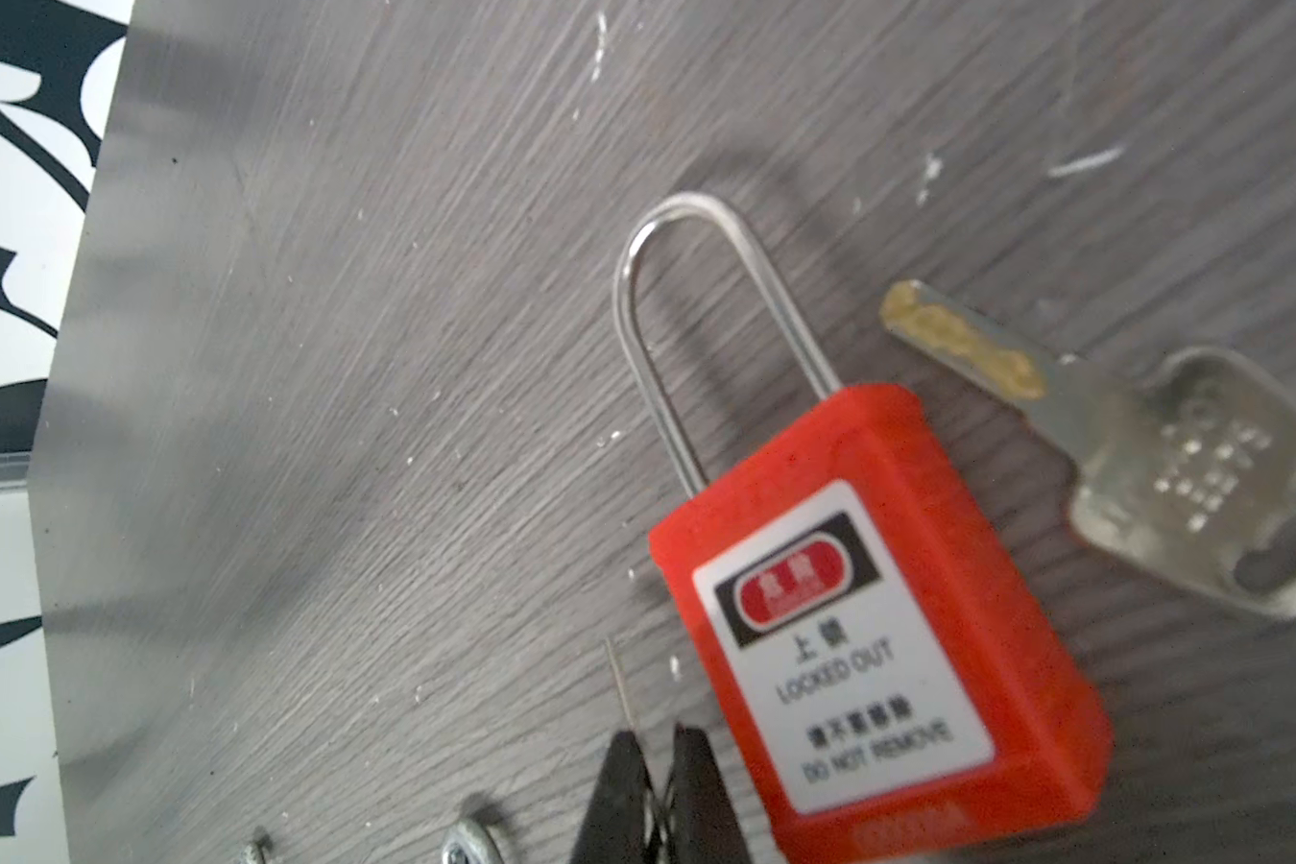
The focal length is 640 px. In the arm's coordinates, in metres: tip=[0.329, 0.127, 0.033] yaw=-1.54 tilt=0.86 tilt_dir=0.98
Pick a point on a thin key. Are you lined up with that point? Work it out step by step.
Thin key: pixel (616, 678)
Spot straight below the gripper: (660, 758)
Offset right in the picture ≈ -0.027 m
Offset up in the picture ≈ -0.002 m
Picture right, in the arm's axes = (cos(yaw), sin(yaw)) = (cos(-1.54), sin(-1.54)) = (0.031, -1.000)
Picture up, in the arm's axes = (-sin(yaw), cos(yaw)) = (1.000, 0.031)
Move = offset right × picture right + offset up × picture up = -0.027 × (0.031, -1.000) + (-0.002) × (1.000, 0.031) = (-0.003, 0.027) m
Target = tip + move = (0.329, 0.127) + (-0.003, 0.027) = (0.326, 0.154) m
Distance to move = √((-0.003)² + 0.027²) = 0.027 m
Lined up (within 0.02 m)? 0.027 ≥ 0.02, so no
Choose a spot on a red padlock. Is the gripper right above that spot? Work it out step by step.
Red padlock: pixel (868, 639)
Spot straight below the gripper: (660, 758)
Offset right in the picture ≈ 0.033 m
Offset up in the picture ≈ 0.024 m
Picture right, in the arm's axes = (cos(yaw), sin(yaw)) = (cos(-1.54), sin(-1.54)) = (0.031, -1.000)
Picture up, in the arm's axes = (-sin(yaw), cos(yaw)) = (1.000, 0.031)
Move = offset right × picture right + offset up × picture up = 0.033 × (0.031, -1.000) + 0.024 × (1.000, 0.031) = (0.025, -0.032) m
Target = tip + move = (0.329, 0.127) + (0.025, -0.032) = (0.354, 0.095) m
Distance to move = √(0.025² + (-0.032)²) = 0.041 m
Lined up (within 0.02 m)? 0.041 ≥ 0.02, so no
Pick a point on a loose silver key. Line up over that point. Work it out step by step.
Loose silver key: pixel (1178, 460)
Spot straight below the gripper: (660, 758)
Offset right in the picture ≈ 0.058 m
Offset up in the picture ≈ 0.043 m
Picture right, in the arm's axes = (cos(yaw), sin(yaw)) = (cos(-1.54), sin(-1.54)) = (0.031, -1.000)
Picture up, in the arm's axes = (-sin(yaw), cos(yaw)) = (1.000, 0.031)
Move = offset right × picture right + offset up × picture up = 0.058 × (0.031, -1.000) + 0.043 × (1.000, 0.031) = (0.045, -0.057) m
Target = tip + move = (0.329, 0.127) + (0.045, -0.057) = (0.374, 0.070) m
Distance to move = √(0.045² + (-0.057)²) = 0.073 m
Lined up already (within 0.02 m)? 0.073 ≥ 0.02, so no
